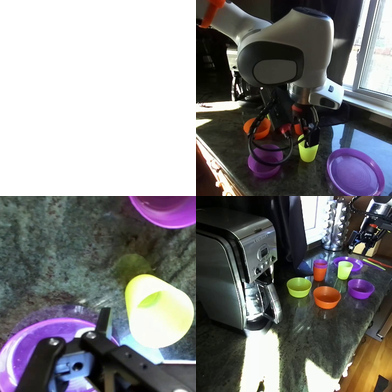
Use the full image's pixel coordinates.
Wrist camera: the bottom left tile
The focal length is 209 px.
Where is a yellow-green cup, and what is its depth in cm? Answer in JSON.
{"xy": [159, 313], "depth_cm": 29.9}
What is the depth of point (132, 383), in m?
0.080
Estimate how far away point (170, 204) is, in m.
0.270
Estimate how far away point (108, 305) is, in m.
0.310
